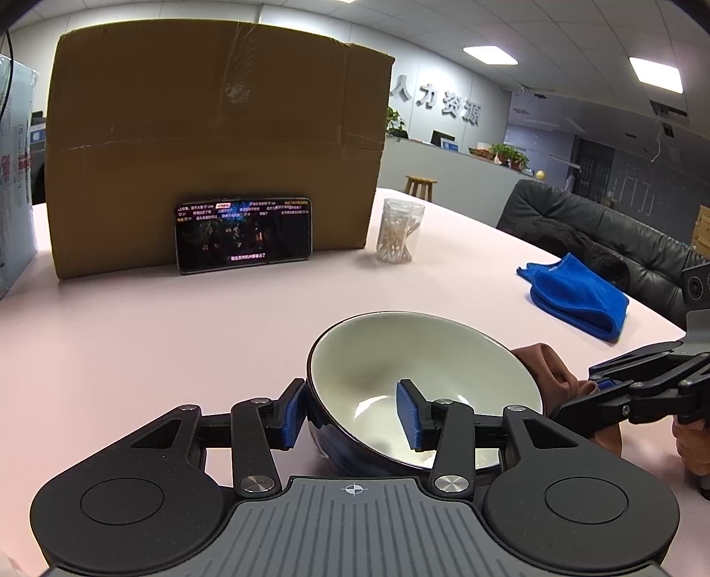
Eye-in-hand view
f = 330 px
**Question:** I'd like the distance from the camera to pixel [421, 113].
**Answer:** 427.6 cm.

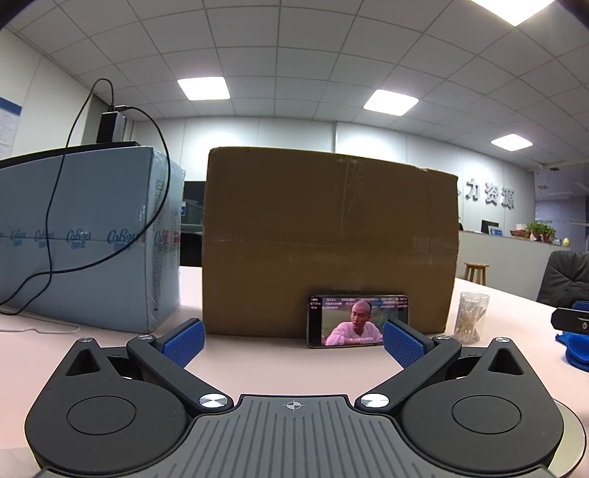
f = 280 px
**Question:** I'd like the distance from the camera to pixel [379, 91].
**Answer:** 282.9 cm.

